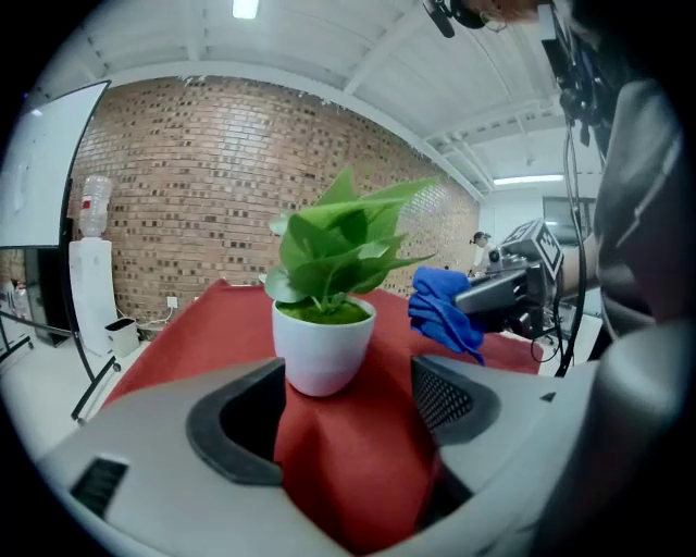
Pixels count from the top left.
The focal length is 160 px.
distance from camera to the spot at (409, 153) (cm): 208
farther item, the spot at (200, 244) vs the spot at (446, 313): spot at (200, 244)
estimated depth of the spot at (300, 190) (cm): 148
